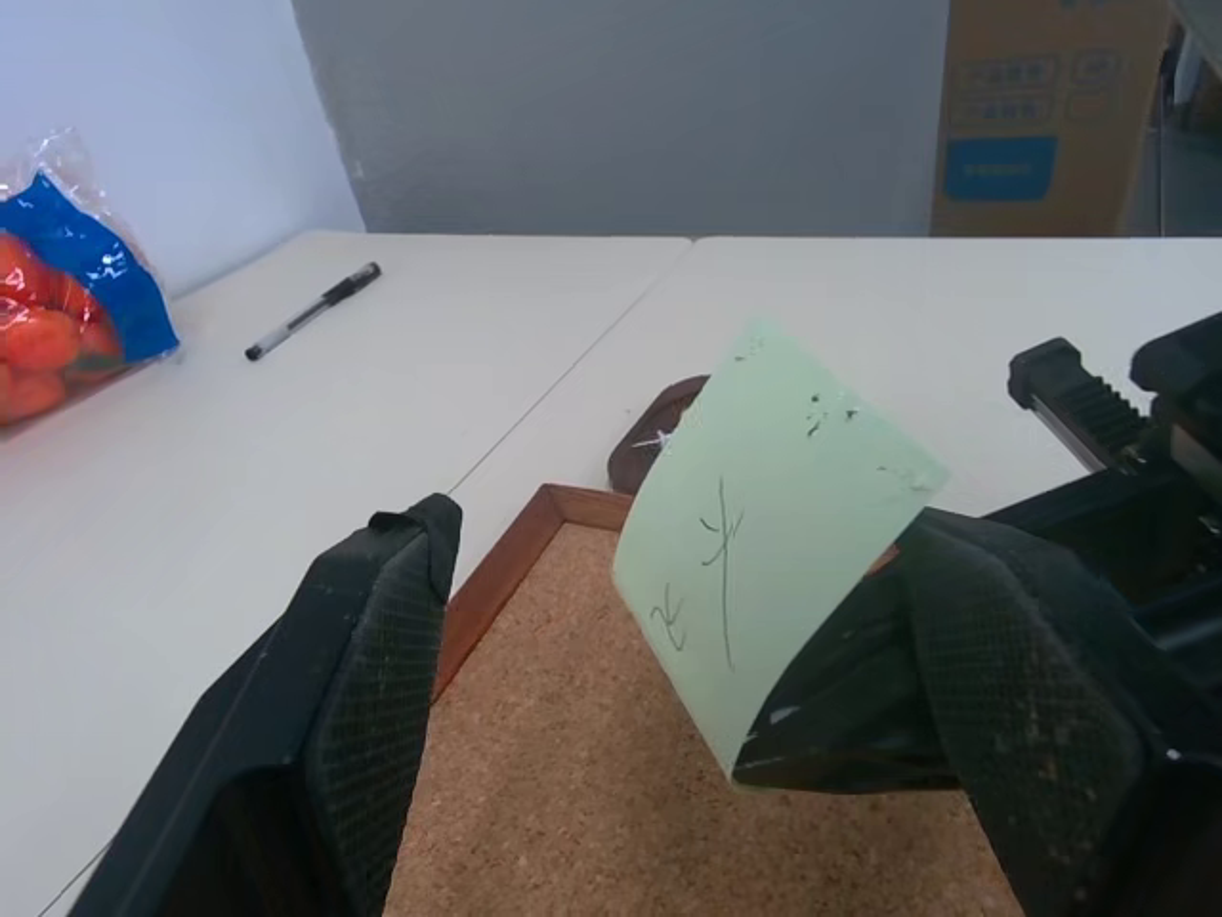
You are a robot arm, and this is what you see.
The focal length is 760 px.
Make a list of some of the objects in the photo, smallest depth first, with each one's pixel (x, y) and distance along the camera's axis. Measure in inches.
1. cork board: [562, 770], 7.7 in
2. dark brown object: [631, 463], 11.9 in
3. bag of orange fruit: [79, 304], 18.4 in
4. black pen: [359, 279], 22.5 in

